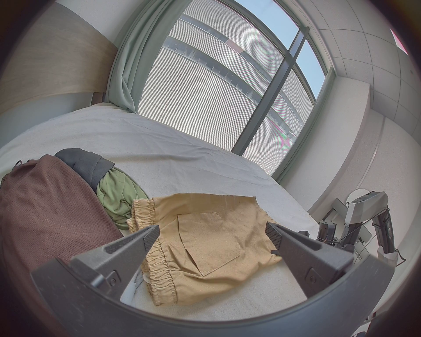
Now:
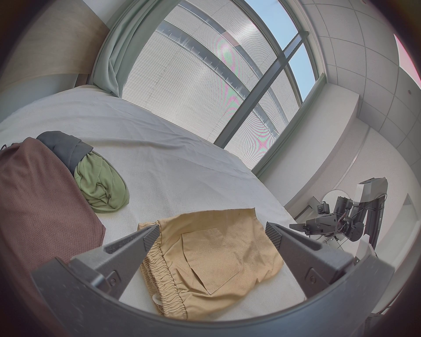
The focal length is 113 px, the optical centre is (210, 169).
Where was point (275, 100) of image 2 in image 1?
[287, 101]
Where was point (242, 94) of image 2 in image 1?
[253, 99]
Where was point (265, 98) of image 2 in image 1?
[277, 100]
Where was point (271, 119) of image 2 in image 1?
[285, 121]
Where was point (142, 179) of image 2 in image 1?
[165, 193]
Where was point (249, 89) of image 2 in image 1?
[260, 94]
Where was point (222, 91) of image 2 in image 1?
[235, 99]
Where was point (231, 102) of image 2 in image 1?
[244, 109]
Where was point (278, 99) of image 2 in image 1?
[290, 99]
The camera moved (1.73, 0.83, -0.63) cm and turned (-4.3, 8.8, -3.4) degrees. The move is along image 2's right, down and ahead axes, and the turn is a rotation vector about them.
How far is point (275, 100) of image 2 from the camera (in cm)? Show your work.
Same point in image 1: (287, 101)
Lens distortion: too large to triangulate
Depth: about 134.8 cm
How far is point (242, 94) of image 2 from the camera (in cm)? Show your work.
Same point in image 1: (253, 99)
Lens distortion: too large to triangulate
Depth: about 125.0 cm
